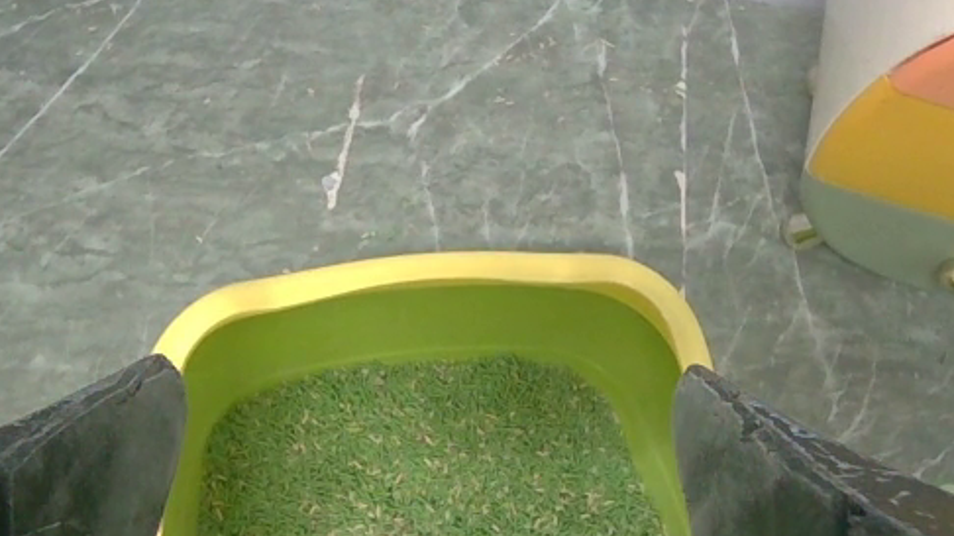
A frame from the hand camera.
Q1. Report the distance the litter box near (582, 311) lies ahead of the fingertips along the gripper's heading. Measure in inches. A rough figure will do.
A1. 6 in or so.

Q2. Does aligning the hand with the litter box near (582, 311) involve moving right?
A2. Yes

